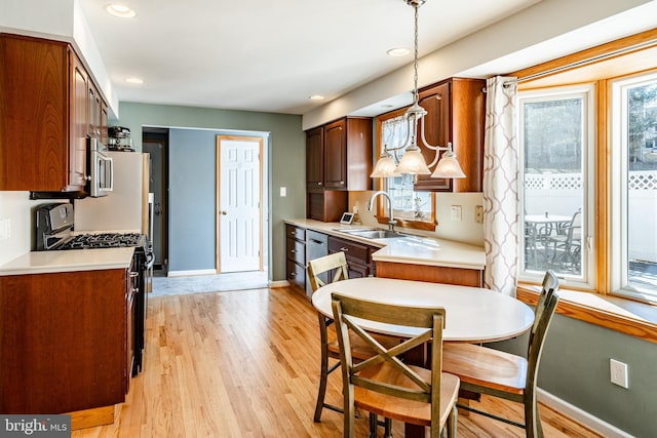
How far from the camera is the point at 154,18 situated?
8.13 feet

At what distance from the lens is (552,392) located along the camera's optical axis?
7.95ft

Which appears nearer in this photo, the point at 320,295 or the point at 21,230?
the point at 320,295

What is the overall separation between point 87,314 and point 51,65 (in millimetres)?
1345

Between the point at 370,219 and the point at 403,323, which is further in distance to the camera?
the point at 370,219

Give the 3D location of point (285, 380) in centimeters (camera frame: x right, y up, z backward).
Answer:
(-29, -110, -280)

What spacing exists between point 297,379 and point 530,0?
266 centimetres

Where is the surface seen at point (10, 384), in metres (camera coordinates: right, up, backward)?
(-1.62, -0.84, -2.10)

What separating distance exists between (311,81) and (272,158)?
1743 millimetres

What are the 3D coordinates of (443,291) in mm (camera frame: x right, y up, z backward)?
(614, -388, -2188)

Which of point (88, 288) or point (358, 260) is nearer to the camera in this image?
point (88, 288)

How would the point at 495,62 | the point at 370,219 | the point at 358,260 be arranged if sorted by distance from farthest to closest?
1. the point at 370,219
2. the point at 358,260
3. the point at 495,62

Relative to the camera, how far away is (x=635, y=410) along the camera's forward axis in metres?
2.00

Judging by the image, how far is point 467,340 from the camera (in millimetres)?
1521

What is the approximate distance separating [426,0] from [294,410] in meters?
2.40

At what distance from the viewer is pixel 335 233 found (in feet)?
13.4

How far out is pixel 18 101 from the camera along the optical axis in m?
2.12

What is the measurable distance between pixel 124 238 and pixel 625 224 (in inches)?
133

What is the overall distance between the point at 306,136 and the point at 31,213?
11.5 feet

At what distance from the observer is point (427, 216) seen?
3789 mm

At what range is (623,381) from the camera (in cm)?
205

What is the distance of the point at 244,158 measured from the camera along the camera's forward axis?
258 inches

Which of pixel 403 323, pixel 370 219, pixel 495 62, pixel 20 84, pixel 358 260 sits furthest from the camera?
pixel 370 219
